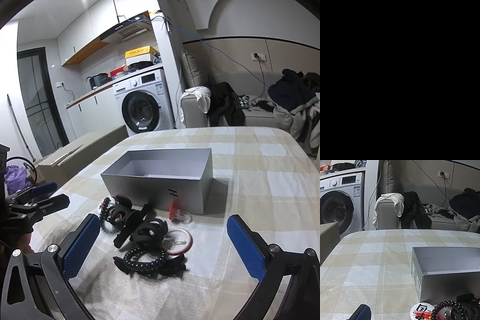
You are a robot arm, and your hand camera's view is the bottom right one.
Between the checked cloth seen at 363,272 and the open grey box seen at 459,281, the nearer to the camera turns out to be the open grey box.
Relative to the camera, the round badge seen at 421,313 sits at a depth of 174 mm.
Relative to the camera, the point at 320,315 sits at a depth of 173 mm.
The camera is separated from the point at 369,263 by 331 mm.
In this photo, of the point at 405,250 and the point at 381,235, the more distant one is the point at 381,235.
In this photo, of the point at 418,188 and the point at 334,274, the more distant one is the point at 418,188.
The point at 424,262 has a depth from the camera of 276 mm.
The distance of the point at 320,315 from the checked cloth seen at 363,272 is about 143 mm.
